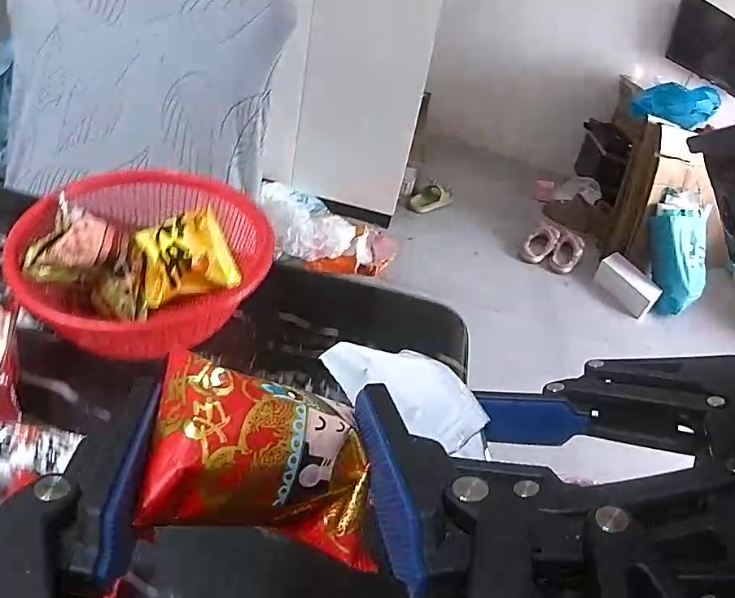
> Depth estimate for pixel (617, 133), please. (Unit: cm)
230 centimetres
> pixel (330, 452) or pixel (369, 27) nearer to camera
Pixel (330, 452)
> From where this photo was taken, how far away is pixel (662, 249)? (Unit: cm)
181 centimetres
> which is deeper pixel (275, 170) or pixel (643, 50)
Pixel (643, 50)
